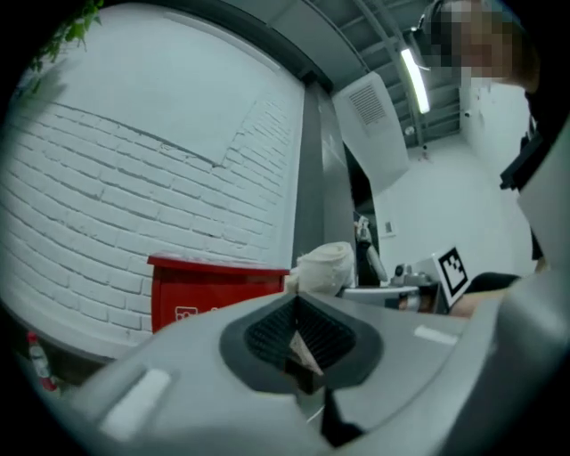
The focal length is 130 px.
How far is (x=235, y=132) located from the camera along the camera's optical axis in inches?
24.31

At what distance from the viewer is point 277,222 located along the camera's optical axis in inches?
28.46

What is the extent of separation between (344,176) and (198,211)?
0.941 metres

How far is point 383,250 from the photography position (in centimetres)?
226.1

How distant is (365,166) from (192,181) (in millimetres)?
2964

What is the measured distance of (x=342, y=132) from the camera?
184.9 centimetres

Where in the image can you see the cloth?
(298, 353)

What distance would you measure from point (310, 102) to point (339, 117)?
0.824 meters

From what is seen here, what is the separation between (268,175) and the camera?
73.5 cm

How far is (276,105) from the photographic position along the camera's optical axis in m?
0.906

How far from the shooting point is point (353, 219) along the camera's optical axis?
871 mm

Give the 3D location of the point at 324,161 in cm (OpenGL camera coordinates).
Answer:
(21.2, 38.5, -74.3)

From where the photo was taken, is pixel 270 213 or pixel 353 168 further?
pixel 353 168

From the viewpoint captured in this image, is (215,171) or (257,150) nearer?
(215,171)

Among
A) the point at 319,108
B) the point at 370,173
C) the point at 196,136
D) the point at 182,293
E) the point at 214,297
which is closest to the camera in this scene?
the point at 182,293

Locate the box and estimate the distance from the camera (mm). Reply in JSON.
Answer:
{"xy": [218, 290], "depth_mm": 266}

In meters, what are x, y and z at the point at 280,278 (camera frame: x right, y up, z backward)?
(-0.025, -0.160, -0.391)

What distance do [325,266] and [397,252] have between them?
2818 mm

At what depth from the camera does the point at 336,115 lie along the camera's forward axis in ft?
4.248
